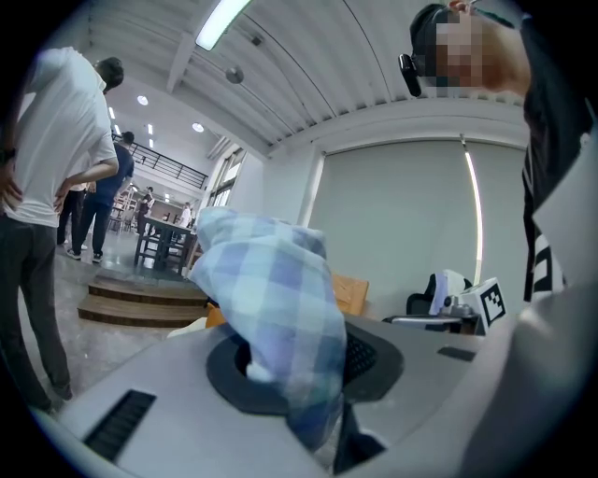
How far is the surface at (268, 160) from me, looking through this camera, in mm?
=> Approximately 2221 mm.
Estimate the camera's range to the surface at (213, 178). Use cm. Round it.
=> The depth is 464 cm.
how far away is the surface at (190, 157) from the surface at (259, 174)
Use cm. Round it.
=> About 466 cm apart.
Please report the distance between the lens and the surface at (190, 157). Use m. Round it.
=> About 4.22 m.
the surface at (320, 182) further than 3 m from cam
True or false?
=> False.
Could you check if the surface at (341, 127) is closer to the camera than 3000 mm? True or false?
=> True.
